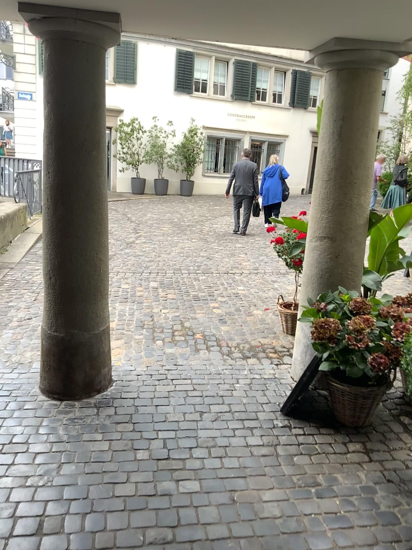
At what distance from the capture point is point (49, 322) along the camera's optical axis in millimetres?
2779

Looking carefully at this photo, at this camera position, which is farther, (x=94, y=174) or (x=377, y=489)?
(x=94, y=174)

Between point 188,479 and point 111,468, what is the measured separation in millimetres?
375

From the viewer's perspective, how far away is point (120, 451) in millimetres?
2311

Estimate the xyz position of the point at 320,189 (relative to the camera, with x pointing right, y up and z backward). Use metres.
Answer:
(0.75, 0.52, -2.98)

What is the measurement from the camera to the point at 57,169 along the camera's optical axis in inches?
102

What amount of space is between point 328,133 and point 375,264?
1235mm

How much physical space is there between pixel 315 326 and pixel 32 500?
1697 mm

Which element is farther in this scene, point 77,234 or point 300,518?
point 77,234

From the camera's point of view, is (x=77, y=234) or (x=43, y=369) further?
(x=43, y=369)

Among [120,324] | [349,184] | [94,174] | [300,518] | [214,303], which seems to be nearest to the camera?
[300,518]

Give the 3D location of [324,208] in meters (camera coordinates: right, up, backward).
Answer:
(0.77, 0.39, -2.96)

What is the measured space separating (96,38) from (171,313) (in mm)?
2704

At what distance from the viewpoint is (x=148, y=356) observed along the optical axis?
11.5ft

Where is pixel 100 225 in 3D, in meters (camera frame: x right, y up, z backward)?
(-0.61, 0.25, -2.68)

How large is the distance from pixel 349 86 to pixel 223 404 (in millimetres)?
2075

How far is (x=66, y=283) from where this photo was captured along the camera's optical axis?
8.87 ft

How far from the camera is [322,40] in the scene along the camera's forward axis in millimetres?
2605

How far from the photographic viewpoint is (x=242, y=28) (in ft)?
7.92

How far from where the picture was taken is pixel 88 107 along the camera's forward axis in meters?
2.49

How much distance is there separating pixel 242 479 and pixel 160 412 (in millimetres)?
713

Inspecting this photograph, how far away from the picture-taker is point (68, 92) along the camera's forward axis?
2479mm

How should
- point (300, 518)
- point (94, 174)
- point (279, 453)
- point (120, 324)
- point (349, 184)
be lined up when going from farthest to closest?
point (120, 324), point (349, 184), point (94, 174), point (279, 453), point (300, 518)
